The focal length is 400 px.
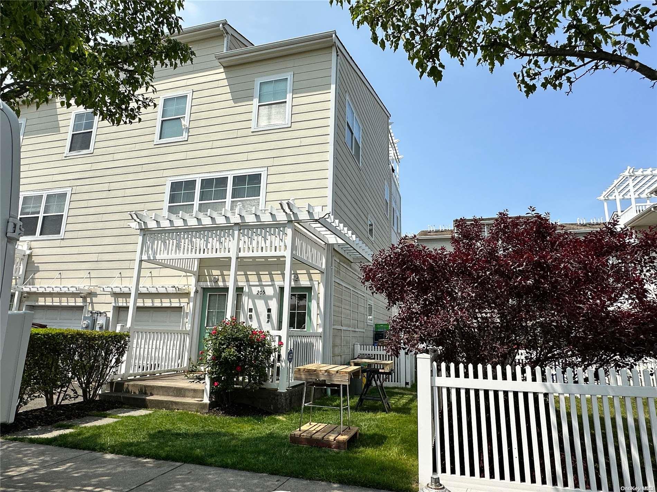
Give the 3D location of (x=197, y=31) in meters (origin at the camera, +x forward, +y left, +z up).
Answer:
(11.74, 3.87, 6.34)

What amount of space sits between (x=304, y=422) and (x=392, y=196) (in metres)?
14.8

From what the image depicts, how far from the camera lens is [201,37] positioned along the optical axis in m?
11.9

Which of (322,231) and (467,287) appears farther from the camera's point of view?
(322,231)

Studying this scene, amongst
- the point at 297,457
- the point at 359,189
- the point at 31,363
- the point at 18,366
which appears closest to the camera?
the point at 18,366

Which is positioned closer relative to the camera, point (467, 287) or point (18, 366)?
point (18, 366)

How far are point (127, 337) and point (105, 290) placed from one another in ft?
11.5

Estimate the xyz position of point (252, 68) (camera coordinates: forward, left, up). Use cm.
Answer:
(1116, 212, 500)

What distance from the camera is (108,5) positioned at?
600 centimetres

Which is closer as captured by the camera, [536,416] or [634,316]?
[634,316]

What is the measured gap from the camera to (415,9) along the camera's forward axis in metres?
4.39

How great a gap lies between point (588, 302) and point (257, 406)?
5538 millimetres

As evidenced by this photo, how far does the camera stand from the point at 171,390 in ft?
24.9

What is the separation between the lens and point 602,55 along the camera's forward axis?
3969 mm

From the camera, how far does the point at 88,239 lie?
11609 mm

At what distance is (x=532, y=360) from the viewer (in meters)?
4.61

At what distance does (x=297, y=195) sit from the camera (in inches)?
388

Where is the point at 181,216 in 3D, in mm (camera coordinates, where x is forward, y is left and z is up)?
(8430, 3113, 623)

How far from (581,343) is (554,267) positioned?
0.95m

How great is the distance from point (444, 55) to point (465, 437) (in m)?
4.41

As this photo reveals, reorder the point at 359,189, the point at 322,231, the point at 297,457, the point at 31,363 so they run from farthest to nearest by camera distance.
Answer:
the point at 359,189
the point at 322,231
the point at 31,363
the point at 297,457

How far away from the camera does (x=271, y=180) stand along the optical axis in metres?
10.2

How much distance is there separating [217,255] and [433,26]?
5.85 meters
